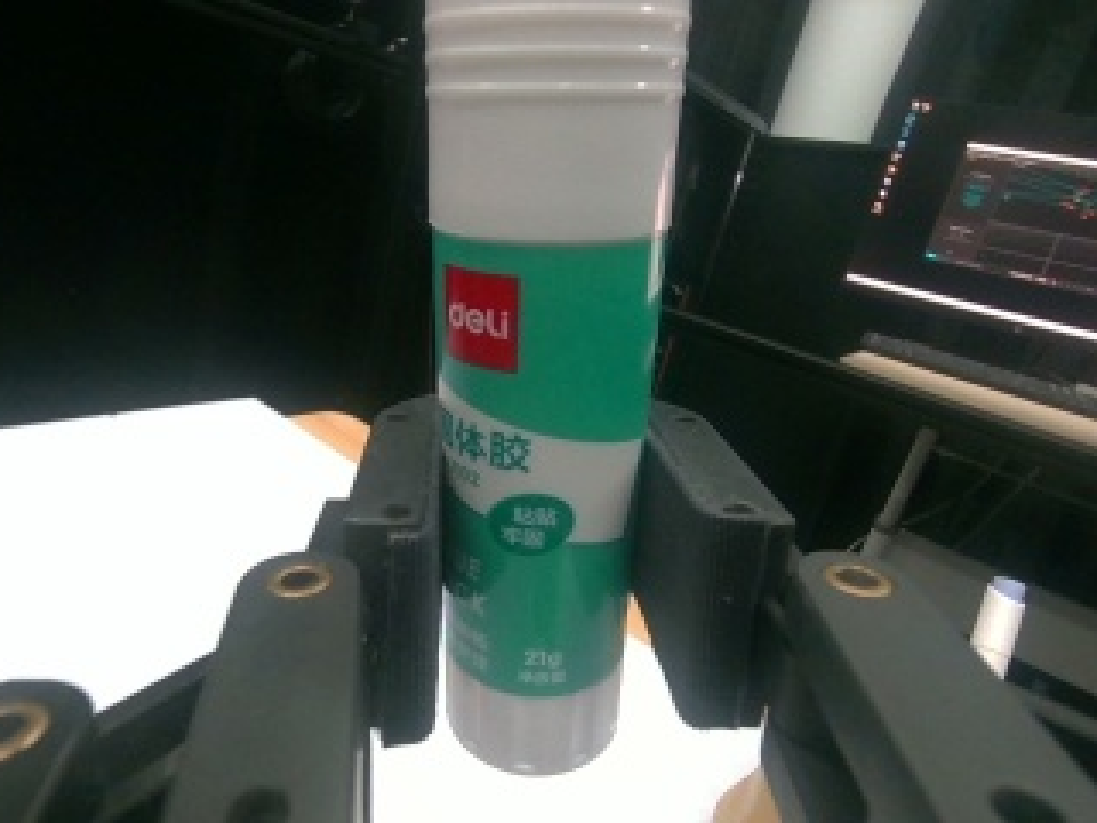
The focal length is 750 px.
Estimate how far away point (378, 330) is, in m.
1.449
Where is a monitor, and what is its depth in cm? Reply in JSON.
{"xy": [1023, 228], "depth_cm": 127.4}
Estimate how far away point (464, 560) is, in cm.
9.1
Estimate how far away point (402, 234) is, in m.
1.408
